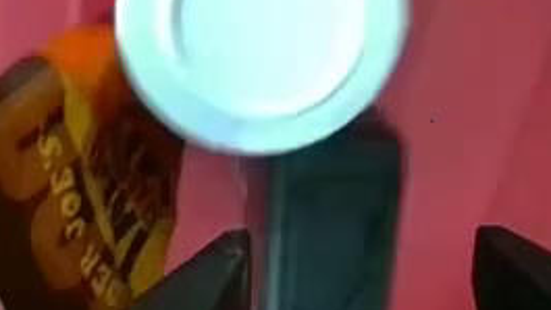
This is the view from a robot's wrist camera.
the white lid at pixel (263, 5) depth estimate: 102 mm
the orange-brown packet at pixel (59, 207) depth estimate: 119 mm
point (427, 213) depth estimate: 248 mm
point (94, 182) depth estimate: 130 mm
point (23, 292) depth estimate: 107 mm
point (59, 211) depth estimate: 118 mm
